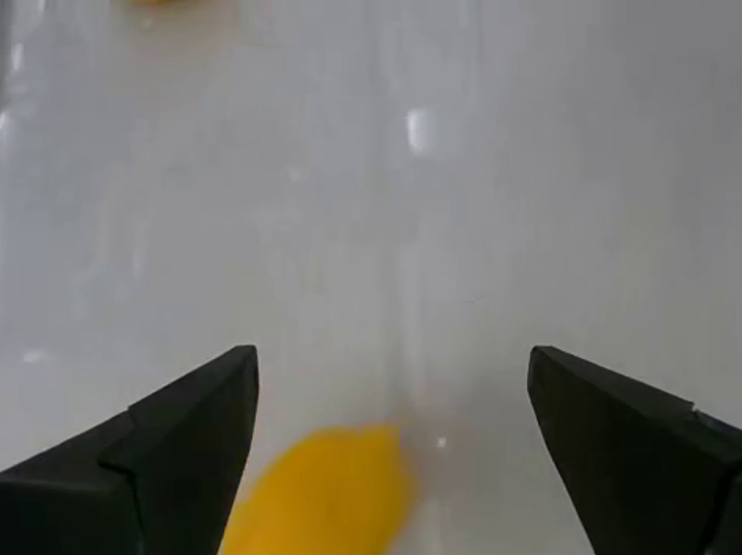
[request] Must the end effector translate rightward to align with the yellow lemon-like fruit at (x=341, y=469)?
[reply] No.
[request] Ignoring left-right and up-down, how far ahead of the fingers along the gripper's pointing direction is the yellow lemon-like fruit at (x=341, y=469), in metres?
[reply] 0.044
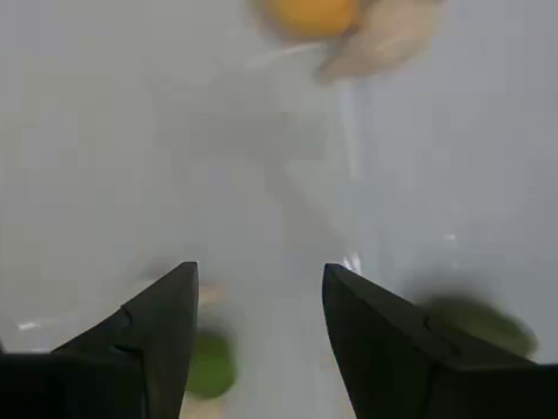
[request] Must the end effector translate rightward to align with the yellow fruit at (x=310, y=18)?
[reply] Yes.
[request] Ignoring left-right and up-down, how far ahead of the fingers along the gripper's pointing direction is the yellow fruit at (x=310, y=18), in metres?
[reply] 0.125
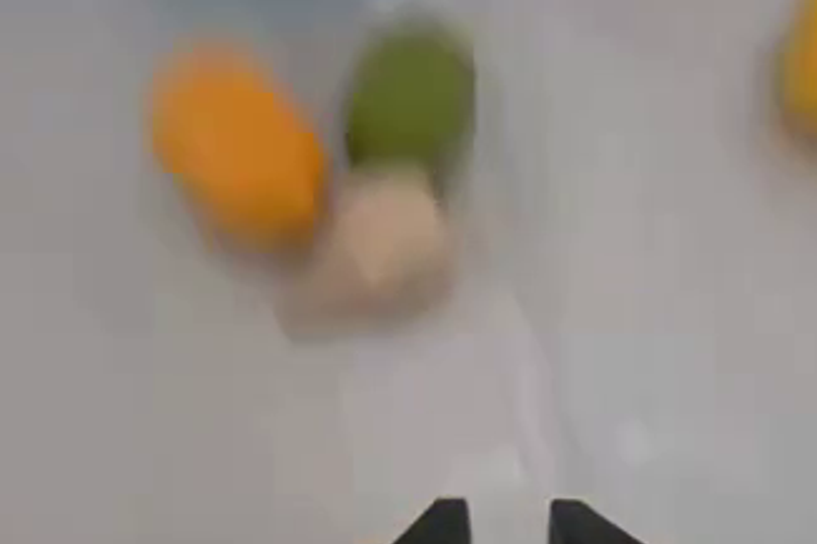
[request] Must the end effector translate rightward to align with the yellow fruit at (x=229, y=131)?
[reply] No.
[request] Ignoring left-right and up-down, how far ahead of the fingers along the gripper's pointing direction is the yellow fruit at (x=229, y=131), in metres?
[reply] 0.170
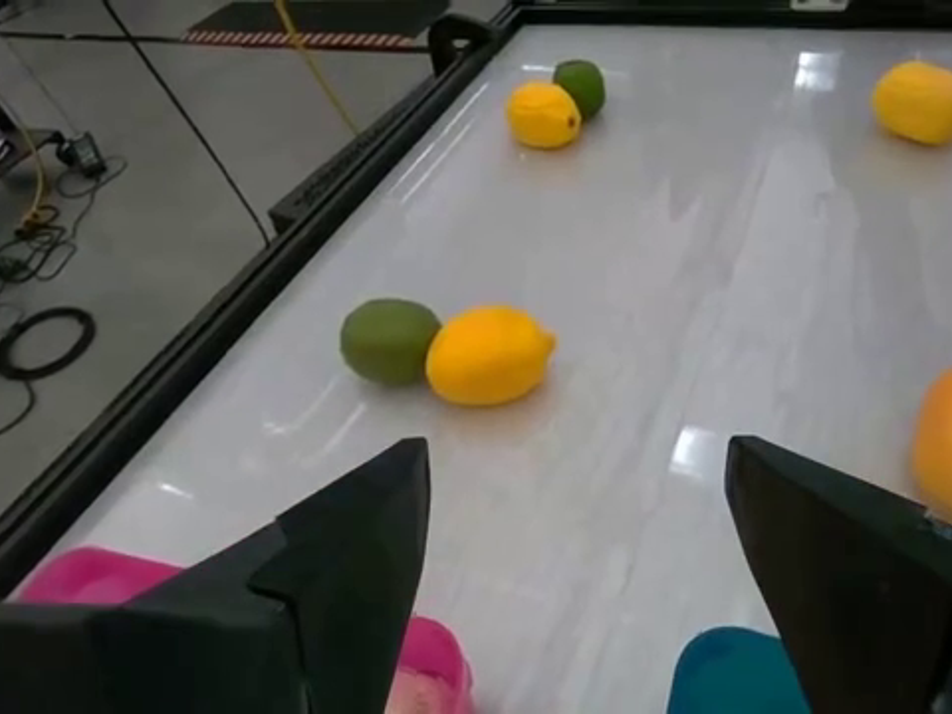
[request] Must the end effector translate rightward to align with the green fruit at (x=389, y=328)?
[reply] No.
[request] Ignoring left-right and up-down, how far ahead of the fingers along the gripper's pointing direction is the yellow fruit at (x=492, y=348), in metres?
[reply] 0.229
